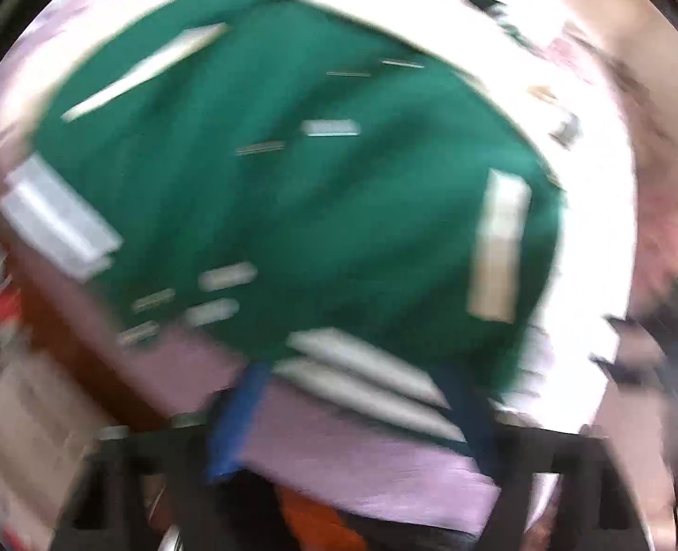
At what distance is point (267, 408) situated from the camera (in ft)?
0.692

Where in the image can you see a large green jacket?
(301, 200)

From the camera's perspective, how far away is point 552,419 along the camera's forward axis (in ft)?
0.821

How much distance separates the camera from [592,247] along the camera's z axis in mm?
297

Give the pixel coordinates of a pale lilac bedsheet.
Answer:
[372,477]

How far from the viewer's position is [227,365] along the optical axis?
0.203 m

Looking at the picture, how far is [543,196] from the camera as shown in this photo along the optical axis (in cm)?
27.0
